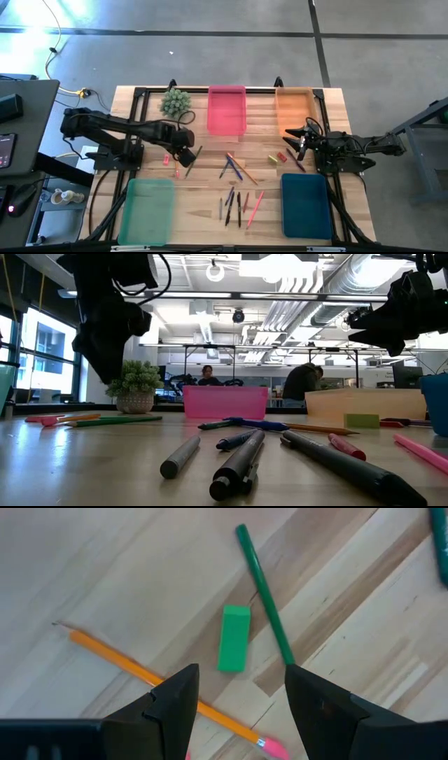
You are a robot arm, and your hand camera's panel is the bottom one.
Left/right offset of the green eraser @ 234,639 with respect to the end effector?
0.4 cm left

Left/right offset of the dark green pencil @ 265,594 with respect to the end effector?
1.9 cm right

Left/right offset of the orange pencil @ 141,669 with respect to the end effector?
7.3 cm left

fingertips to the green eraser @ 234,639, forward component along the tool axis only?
6.0 cm

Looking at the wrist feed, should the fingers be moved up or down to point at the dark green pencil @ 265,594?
up

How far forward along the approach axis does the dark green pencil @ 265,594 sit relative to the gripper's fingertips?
7.2 cm

